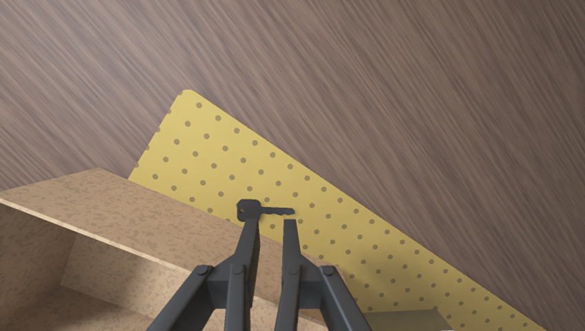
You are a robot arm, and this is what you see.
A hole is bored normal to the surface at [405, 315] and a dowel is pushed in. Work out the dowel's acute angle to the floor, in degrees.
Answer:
0
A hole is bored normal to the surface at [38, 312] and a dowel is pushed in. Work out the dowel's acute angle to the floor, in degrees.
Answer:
0
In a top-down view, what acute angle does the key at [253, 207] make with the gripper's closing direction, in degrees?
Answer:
3
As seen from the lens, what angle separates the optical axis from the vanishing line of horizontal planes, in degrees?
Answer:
80
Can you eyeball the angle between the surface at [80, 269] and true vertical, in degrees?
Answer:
90
